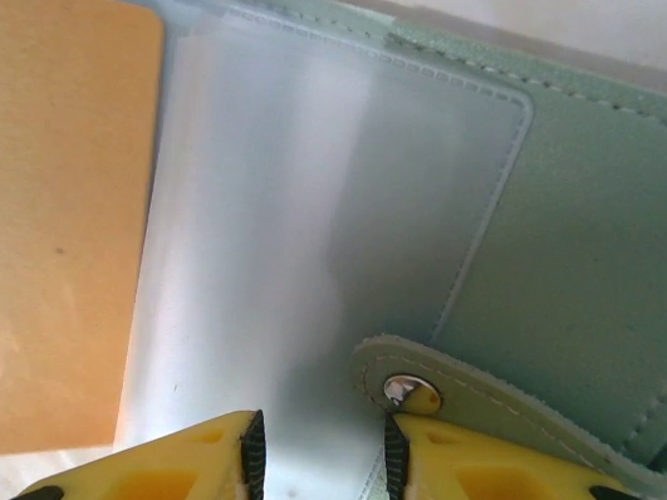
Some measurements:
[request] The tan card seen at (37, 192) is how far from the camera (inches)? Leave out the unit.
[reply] 3.4
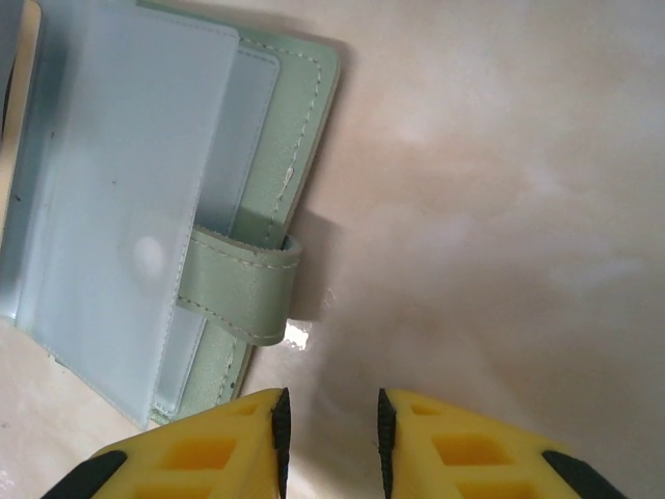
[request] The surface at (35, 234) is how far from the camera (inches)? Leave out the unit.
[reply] 4.5
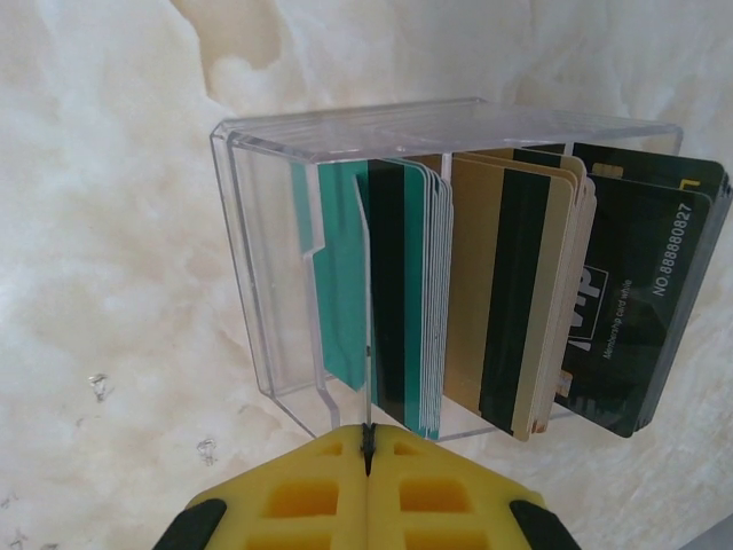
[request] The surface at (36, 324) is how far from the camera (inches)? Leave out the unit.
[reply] 5.5
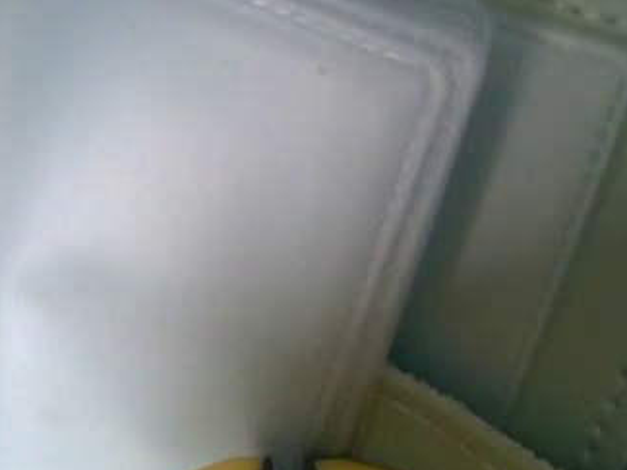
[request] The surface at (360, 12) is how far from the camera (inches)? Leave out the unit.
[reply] 2.9
